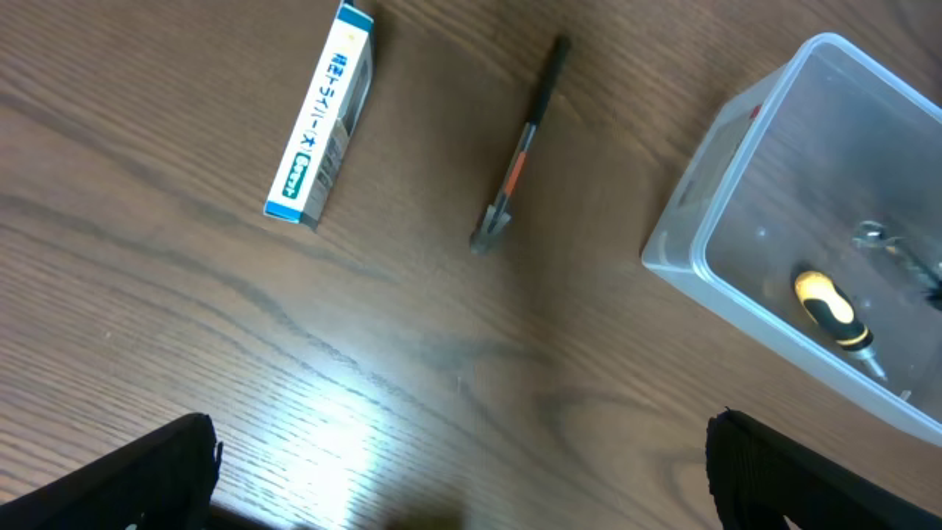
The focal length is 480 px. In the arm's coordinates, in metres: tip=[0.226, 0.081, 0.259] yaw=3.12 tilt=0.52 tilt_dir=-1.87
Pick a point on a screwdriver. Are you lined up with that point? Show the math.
Screwdriver: pixel (826, 302)
Where the gripper would land: (418, 325)
Gap right in the picture ≈ 0.329 m
Gap up in the picture ≈ 0.019 m
Picture right, in the arm's axes = (cos(yaw), sin(yaw)) = (cos(3.12), sin(3.12)) = (-1.000, 0.022)
Picture up, in the arm's axes = (-sin(yaw), cos(yaw)) = (-0.022, -1.000)
Move = gap right * picture right + gap up * picture up = 0.329 * (-1.000, 0.022) + 0.019 * (-0.022, -1.000) = (-0.329, -0.012) m
Target = tip + move = (0.226, 0.081) + (-0.329, -0.012) = (-0.103, 0.069) m
Length of the move = sqrt((-0.329)^2 + (-0.012)^2) = 0.329 m
Lined up (within 0.02 m)? 0.329 >= 0.02, so no
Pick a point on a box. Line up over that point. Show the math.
Box: pixel (309, 168)
Where the gripper would land: (418, 325)
Gap right in the picture ≈ -0.068 m
Gap up in the picture ≈ 0.099 m
Picture right, in the arm's axes = (cos(yaw), sin(yaw)) = (cos(3.12), sin(3.12)) = (-1.000, 0.022)
Picture up, in the arm's axes = (-sin(yaw), cos(yaw)) = (-0.022, -1.000)
Move = gap right * picture right + gap up * picture up = -0.068 * (-1.000, 0.022) + 0.099 * (-0.022, -1.000) = (0.066, -0.100) m
Target = tip + move = (0.226, 0.081) + (0.066, -0.100) = (0.292, -0.019) m
Length of the move = sqrt(0.066^2 + (-0.100)^2) = 0.120 m
Already lined up (within 0.02 m)? 0.120 >= 0.02, so no
